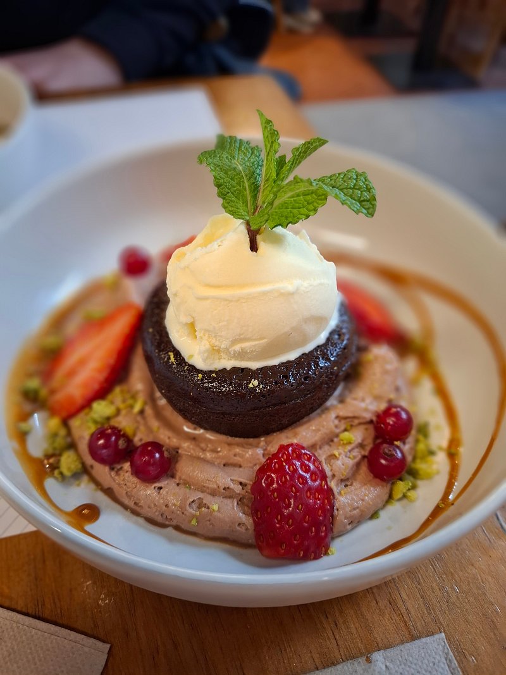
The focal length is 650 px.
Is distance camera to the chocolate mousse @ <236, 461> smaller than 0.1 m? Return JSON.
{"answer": false}

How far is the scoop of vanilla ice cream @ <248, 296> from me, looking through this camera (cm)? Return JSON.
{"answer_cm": 19.0}

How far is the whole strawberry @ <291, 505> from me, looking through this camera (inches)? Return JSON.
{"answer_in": 7.3}

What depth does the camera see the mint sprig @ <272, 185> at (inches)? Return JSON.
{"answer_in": 7.6}

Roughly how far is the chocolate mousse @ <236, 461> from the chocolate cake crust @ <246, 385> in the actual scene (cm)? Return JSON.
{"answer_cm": 2.6}

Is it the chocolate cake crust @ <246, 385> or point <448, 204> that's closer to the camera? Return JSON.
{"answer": "chocolate cake crust @ <246, 385>"}

